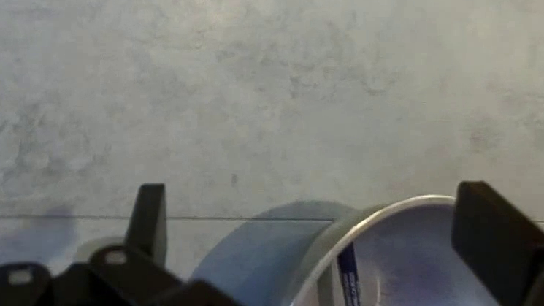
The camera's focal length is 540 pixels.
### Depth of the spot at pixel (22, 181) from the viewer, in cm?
Approximately 27.0 cm.

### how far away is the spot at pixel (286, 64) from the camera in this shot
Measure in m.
The depth is 0.342 m.

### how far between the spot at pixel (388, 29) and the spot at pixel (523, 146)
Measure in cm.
Roughly 17.1 cm.

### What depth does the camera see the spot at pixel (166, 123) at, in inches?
Estimated at 12.1 in.

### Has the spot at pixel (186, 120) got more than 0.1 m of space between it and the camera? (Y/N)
Y

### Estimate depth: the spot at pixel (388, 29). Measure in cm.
Close to 37.8 cm.

